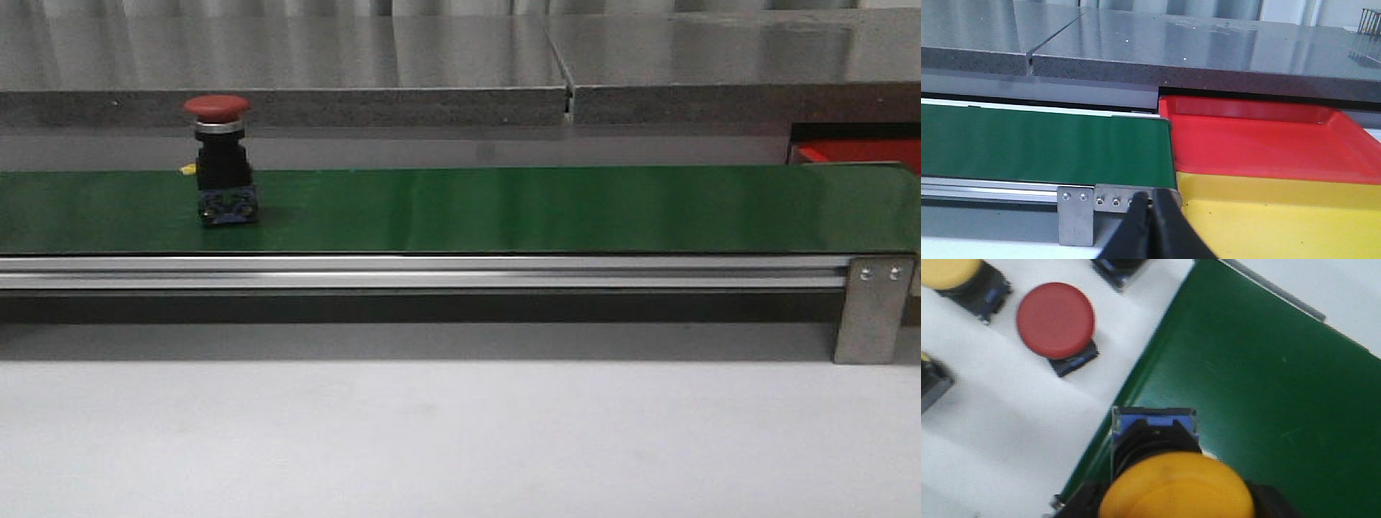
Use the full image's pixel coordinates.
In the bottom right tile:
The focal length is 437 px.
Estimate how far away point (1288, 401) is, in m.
0.245
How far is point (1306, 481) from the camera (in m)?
0.245
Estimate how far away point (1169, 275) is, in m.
0.304
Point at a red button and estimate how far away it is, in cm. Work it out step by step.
Pixel: (1057, 320)
Edge pixels: (1016, 321), (1094, 321)
Apparent size = 1094 - 1016 = 78 px
Actual size ~ 3.8 cm
Depth = focal length * actual size / apparent size = 437 * 3.8 / 78 = 21.3 cm
